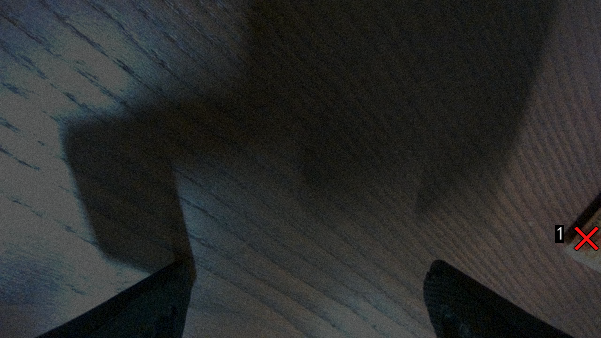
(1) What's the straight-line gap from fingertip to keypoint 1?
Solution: 136 mm
